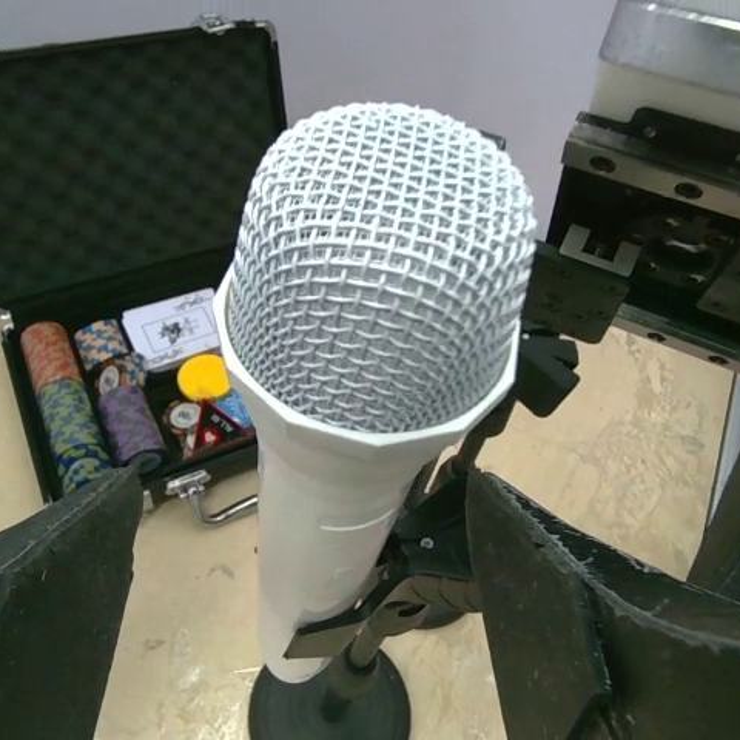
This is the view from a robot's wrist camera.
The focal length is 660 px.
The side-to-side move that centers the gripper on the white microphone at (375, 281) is 1.3cm right.
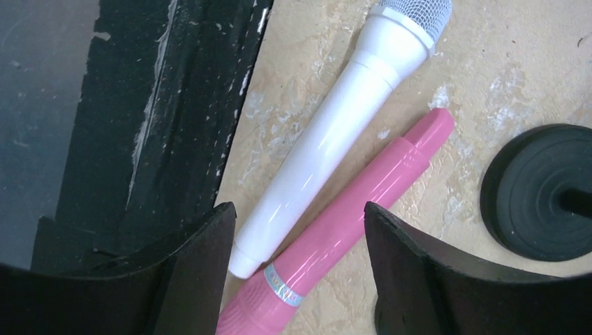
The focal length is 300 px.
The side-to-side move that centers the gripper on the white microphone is 6.2cm right.
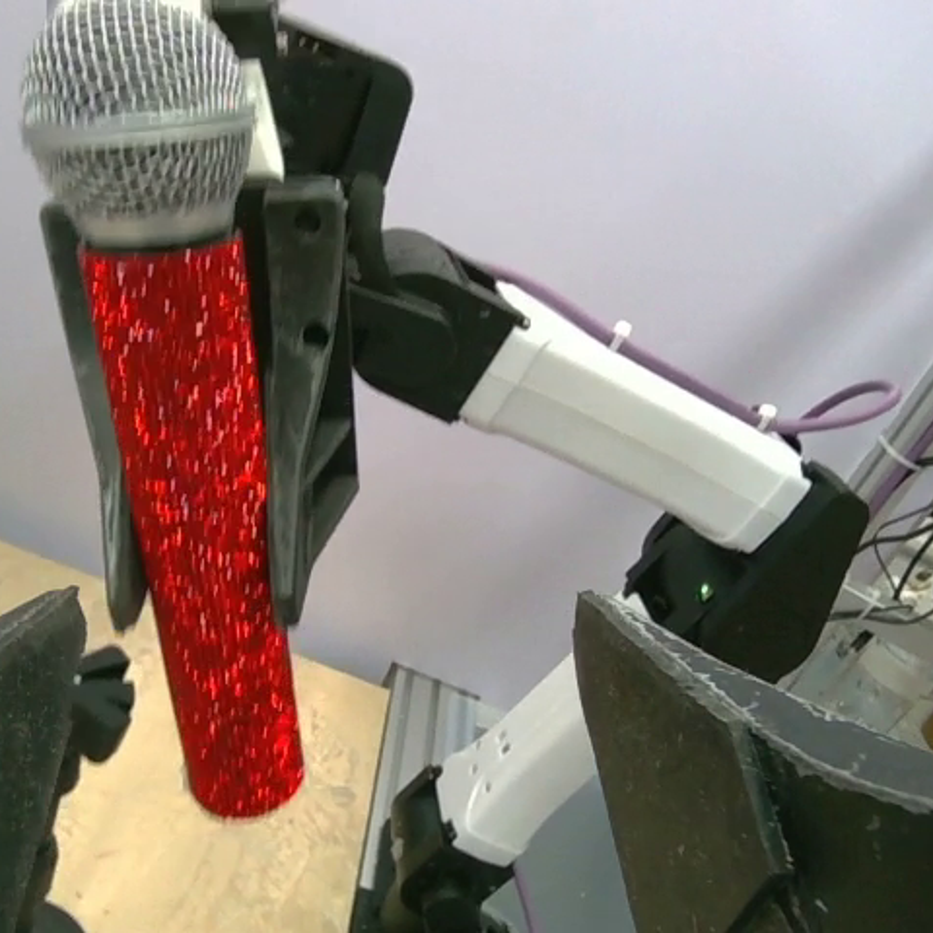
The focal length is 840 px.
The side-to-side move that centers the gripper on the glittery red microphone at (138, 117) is 3.9cm left.
